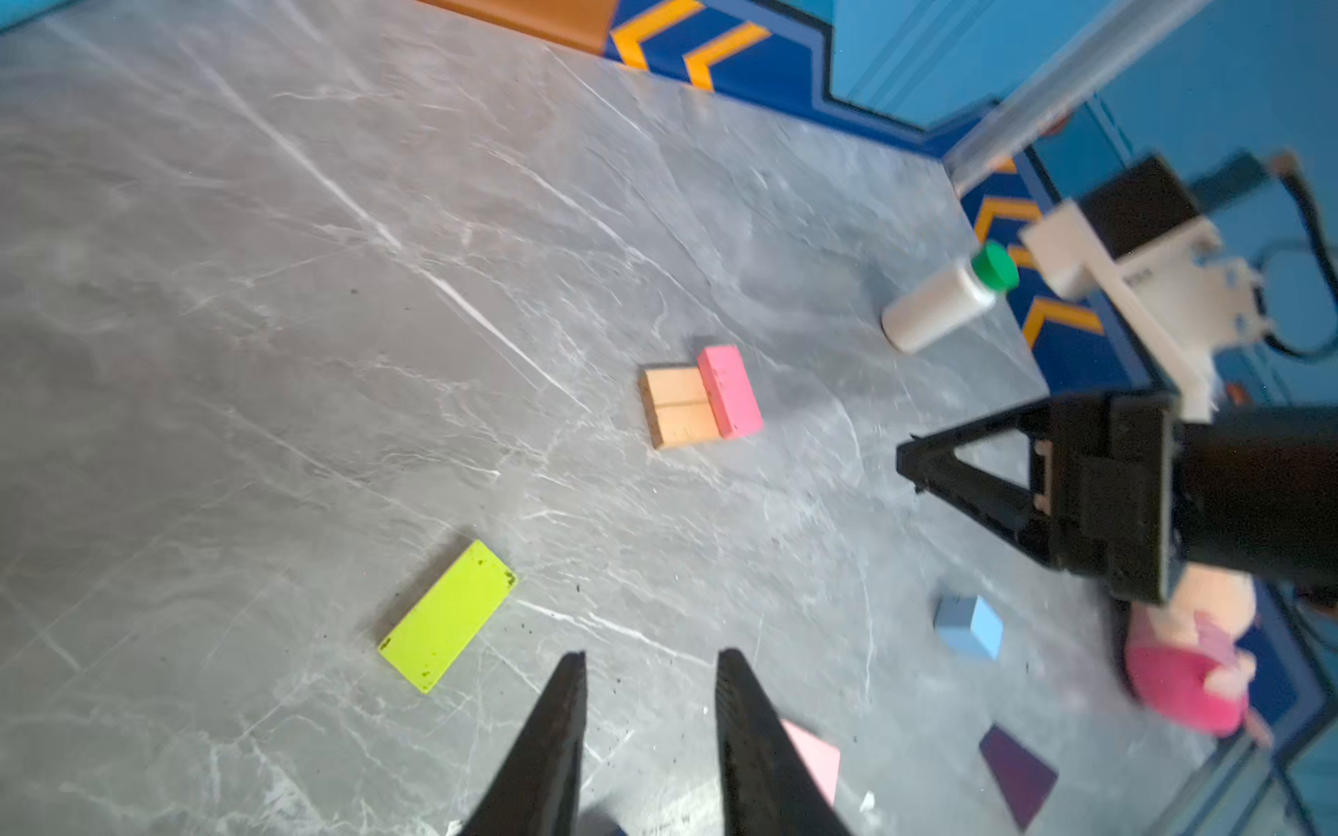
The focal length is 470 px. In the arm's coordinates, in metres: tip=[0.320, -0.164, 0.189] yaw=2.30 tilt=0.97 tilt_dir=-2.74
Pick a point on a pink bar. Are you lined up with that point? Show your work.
Pink bar: pixel (736, 410)
Spot straight below the gripper: (500, 659)
Error right in the image ≈ 0.134 m
Error up in the image ≈ 0.141 m
Image right, in the arm's axes = (cos(yaw), sin(yaw)) = (cos(2.30), sin(2.30)) = (-0.666, 0.746)
Image up, in the arm's axes = (-sin(yaw), cos(yaw)) = (-0.746, -0.666)
Move = error right × image right + error up × image up = 0.134 × (-0.666, 0.746) + 0.141 × (-0.746, -0.666) = (-0.194, 0.006) m
New position = tip + move = (0.320, -0.164) + (-0.194, 0.006) = (0.126, -0.158) m
Length of the move = √((-0.194)² + 0.006²) = 0.194 m
Lined up (within 0.02 m)? 0.194 ≥ 0.02, so no
